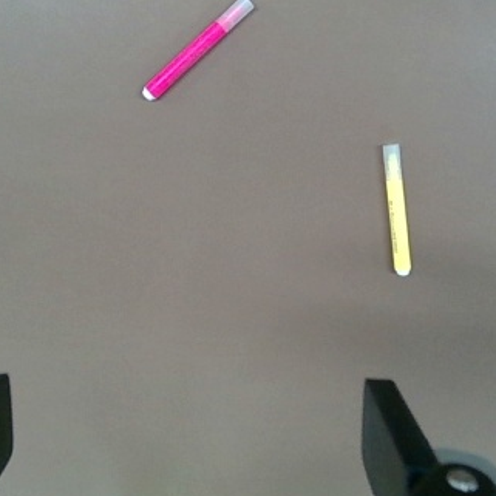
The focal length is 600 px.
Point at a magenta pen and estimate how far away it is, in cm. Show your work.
Pixel: (198, 48)
Edge pixels: (145, 98), (249, 0)
Size in pixels = sqrt((249 - 145)**2 + (98 - 0)**2) = 143 px
Actual size ~ 13.4 cm
Depth = focal length * actual size / size in pixels = 600 * 13.4 / 143 = 56.2 cm
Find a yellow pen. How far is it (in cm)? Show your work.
Pixel: (394, 207)
Edge pixels: (391, 144), (403, 275)
Size in pixels = sqrt((403 - 391)**2 + (275 - 144)**2) = 132 px
Actual size ~ 13.2 cm
Depth = focal length * actual size / size in pixels = 600 * 13.2 / 132 = 60.0 cm
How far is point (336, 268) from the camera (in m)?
0.608
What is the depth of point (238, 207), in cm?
60.0
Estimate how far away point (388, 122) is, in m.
0.583
